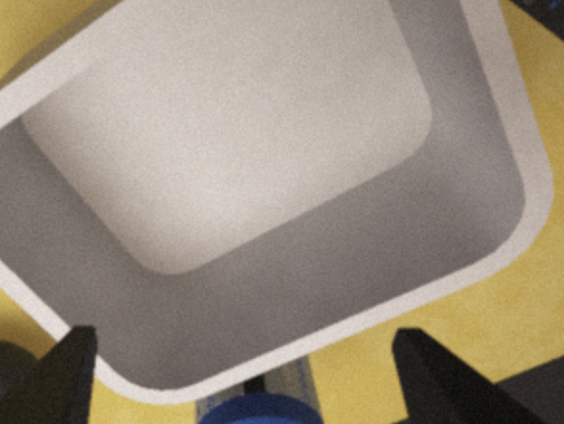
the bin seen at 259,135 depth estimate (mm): 230
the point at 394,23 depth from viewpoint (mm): 216
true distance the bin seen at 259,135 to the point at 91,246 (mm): 87
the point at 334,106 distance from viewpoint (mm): 229
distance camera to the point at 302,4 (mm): 206
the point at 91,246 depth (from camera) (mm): 217
